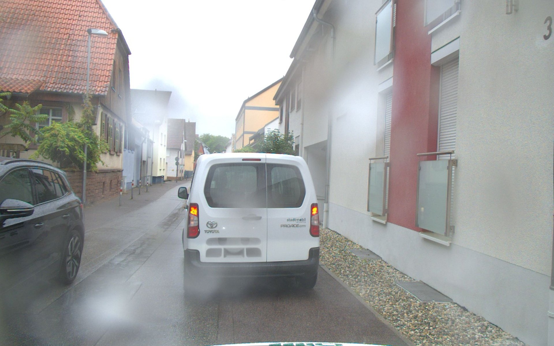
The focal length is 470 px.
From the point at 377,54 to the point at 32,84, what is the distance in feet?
46.8

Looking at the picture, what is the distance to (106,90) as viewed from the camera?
61.8ft

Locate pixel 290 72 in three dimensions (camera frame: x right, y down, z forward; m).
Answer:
(0.43, -4.54, 22.74)

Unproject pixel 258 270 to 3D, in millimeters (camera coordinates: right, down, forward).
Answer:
(-279, 1149, 5621)

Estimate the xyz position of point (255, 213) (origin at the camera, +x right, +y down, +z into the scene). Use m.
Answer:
(-0.32, 0.51, 5.74)

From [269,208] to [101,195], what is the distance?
1651 centimetres

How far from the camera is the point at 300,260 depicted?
19.1ft

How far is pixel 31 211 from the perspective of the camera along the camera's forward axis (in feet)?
15.9

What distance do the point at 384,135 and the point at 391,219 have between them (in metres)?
1.85

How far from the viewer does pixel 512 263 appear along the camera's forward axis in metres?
4.79

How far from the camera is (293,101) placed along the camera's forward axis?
25.0 metres

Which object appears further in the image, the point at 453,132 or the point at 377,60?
the point at 377,60

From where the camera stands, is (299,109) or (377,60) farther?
(299,109)

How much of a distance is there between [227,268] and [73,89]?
615 inches

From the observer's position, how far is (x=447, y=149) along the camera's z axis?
668 cm

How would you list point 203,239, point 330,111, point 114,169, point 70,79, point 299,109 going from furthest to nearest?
point 114,169, point 299,109, point 70,79, point 330,111, point 203,239

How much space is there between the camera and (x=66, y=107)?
18575 millimetres

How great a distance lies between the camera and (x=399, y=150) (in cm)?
816

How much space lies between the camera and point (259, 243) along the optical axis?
5.71 metres

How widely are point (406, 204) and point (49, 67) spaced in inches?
663

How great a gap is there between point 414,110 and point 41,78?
16.4 metres

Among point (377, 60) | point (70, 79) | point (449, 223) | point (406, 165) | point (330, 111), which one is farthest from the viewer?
point (70, 79)
